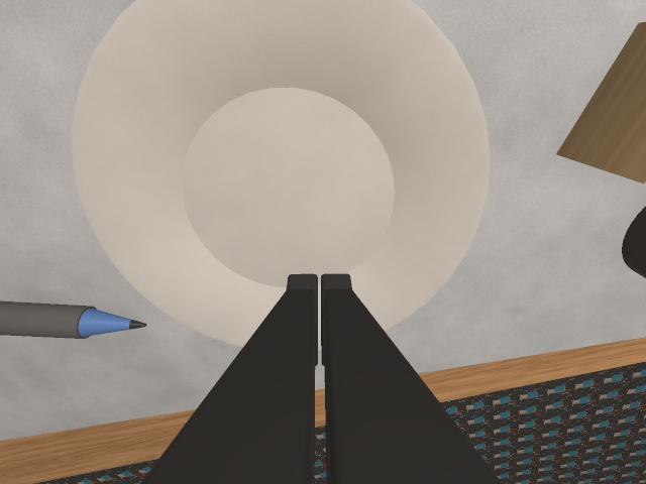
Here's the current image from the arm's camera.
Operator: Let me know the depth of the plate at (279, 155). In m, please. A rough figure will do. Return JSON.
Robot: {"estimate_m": 0.14}
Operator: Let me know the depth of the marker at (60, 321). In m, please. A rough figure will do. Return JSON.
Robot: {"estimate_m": 0.17}
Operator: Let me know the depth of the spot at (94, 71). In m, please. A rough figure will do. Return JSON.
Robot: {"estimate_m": 0.11}
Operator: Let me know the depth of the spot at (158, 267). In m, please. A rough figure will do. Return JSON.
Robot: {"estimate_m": 0.16}
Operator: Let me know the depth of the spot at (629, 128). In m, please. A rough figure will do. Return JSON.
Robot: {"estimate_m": 0.12}
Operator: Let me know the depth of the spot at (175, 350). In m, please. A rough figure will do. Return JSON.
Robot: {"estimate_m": 0.20}
